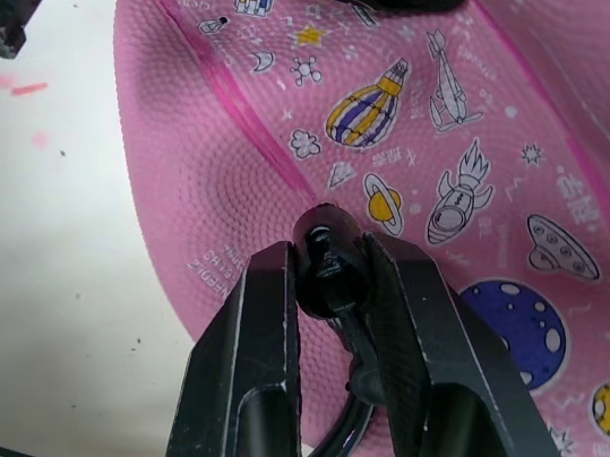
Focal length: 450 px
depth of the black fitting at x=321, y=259 It's 0.092 m away.
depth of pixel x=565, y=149 It's 0.095 m away.
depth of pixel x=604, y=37 It's 0.068 m away.
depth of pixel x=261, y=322 It's 0.069 m away.
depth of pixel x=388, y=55 It's 0.113 m away.
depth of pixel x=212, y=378 It's 0.063 m away.
